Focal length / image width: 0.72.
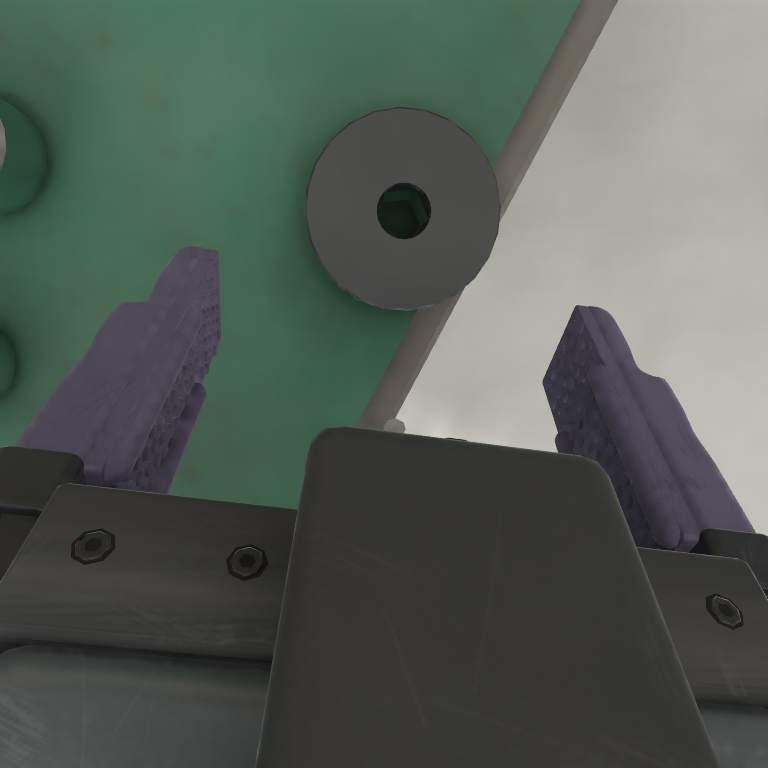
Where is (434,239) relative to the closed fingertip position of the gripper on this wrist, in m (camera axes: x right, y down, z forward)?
(0.016, -0.035, 0.050)

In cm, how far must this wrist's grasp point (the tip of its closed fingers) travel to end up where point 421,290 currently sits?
5.6

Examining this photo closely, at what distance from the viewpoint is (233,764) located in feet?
0.167

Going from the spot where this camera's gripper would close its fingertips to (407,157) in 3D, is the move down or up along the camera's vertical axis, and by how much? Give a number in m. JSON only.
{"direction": "up", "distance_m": 0.064}

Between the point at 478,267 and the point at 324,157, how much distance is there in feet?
0.223

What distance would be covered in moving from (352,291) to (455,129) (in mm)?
68

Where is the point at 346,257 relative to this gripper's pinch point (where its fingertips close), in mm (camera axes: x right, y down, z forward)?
(-16, -29, 48)

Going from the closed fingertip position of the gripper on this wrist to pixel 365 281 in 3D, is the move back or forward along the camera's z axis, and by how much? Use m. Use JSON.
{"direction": "forward", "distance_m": 0.050}

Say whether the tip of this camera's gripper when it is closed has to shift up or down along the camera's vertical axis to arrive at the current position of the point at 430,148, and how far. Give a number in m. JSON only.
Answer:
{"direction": "up", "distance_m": 0.067}

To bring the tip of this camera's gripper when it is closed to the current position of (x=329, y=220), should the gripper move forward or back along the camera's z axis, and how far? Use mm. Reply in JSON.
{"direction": "forward", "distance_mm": 46}

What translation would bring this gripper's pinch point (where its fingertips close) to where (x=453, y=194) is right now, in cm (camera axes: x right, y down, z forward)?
(2.3, -5.1, 4.8)

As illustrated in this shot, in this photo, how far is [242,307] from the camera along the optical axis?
0.237 m

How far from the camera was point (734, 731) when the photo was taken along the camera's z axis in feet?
0.199

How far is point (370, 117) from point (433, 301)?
0.225ft

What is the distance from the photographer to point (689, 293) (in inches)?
44.17

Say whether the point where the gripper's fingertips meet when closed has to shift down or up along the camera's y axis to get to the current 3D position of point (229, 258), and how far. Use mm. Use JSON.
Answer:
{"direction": "up", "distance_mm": 35}

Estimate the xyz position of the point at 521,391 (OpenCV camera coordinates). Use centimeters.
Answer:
(27.6, 1.5, 112.9)

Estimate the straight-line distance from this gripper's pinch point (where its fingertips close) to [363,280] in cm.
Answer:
5.5

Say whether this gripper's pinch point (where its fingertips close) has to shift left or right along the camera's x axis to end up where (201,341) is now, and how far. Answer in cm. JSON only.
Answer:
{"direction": "left", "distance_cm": 4.7}

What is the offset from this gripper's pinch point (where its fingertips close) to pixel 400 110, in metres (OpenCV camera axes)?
(0.003, -0.079, 0.042)
